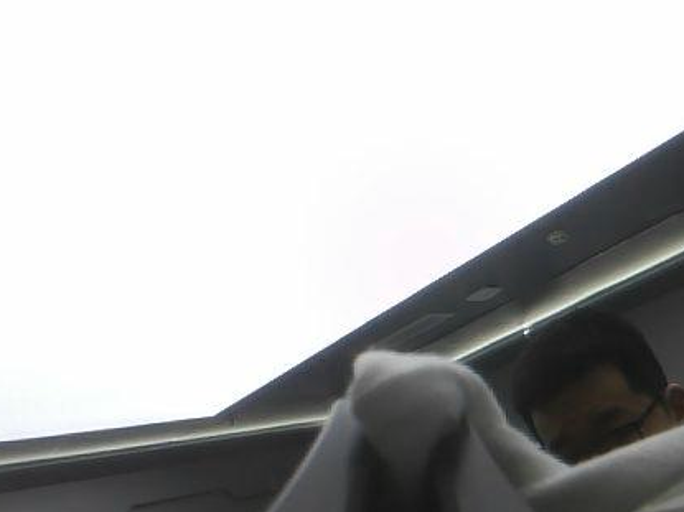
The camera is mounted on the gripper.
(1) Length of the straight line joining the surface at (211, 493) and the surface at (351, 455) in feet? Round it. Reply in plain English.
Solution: Looks like 15 ft.
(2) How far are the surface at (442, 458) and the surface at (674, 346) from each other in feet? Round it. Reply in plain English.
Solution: Roughly 13 ft in a straight line.
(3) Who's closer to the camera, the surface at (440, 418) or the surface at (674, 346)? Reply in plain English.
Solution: Going with the surface at (440, 418).
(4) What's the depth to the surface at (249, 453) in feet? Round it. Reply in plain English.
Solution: The surface at (249, 453) sits about 16 ft away.
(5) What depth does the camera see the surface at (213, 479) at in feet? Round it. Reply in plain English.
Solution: It's 15 ft away.
